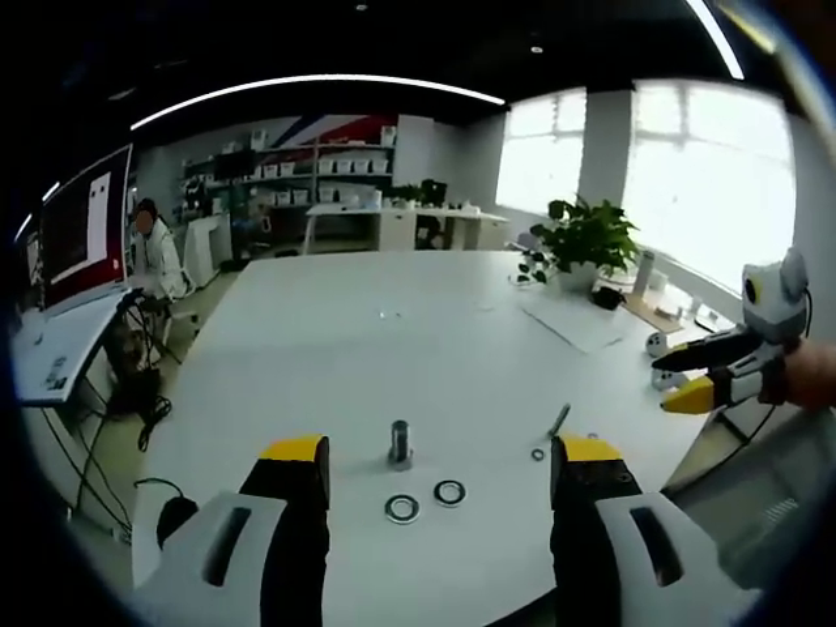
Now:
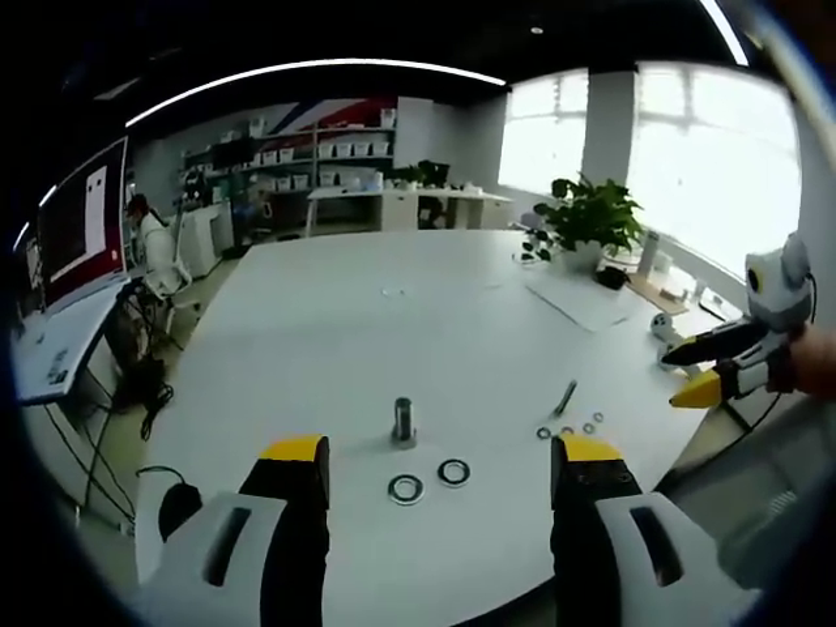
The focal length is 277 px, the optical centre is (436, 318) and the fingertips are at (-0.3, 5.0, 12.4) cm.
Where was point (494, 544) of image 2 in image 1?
[490, 560]
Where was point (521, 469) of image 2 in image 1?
[516, 489]
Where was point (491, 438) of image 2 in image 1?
[487, 459]
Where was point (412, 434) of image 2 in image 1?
[408, 455]
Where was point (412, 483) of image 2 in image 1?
[409, 503]
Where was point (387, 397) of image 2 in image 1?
[384, 418]
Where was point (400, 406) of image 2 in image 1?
[397, 429]
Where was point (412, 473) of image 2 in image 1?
[408, 493]
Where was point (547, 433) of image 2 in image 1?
[542, 454]
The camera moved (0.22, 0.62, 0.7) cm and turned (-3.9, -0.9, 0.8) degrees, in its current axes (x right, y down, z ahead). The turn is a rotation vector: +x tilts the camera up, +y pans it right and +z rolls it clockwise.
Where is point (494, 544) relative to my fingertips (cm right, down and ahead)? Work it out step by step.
In image 1: (490, 560)
Lens distortion: too large to triangulate
Depth ≈ 19.4 cm
Right of the camera ≈ 5.5 cm
Down from the camera ≈ 21.5 cm
Offset = (right, down, depth) - fingertips = (5.5, 21.5, 19.4) - (-0.3, 5.0, 12.4) = (5.8, 16.5, 7.0) cm
Would closing now pinch that exact spot? no
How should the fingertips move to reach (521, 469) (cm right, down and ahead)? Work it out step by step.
In image 1: (516, 489)
Lens distortion: too large to triangulate
Depth ≈ 27.0 cm
Right of the camera ≈ 9.7 cm
Down from the camera ≈ 17.2 cm
Offset = (right, down, depth) - fingertips = (9.7, 17.2, 27.0) - (-0.3, 5.0, 12.4) = (10.0, 12.2, 14.6) cm
Would closing now pinch that exact spot? no
